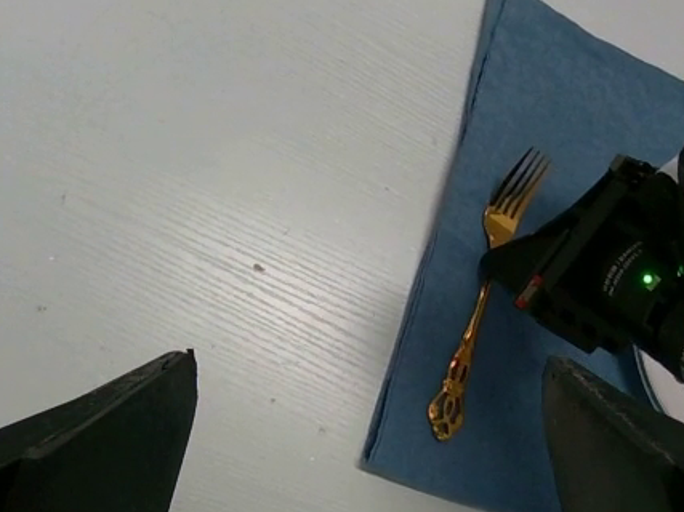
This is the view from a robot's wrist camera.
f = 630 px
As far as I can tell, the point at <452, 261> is 414 millimeters from the camera.
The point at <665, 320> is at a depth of 267 millimeters.
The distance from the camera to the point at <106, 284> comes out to 363 millimeters.
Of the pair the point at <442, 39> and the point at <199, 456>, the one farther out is the point at <442, 39>.
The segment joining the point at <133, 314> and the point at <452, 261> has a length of 200 millimeters.
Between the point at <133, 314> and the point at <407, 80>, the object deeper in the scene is the point at <407, 80>.
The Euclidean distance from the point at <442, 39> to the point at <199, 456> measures 330 millimeters.
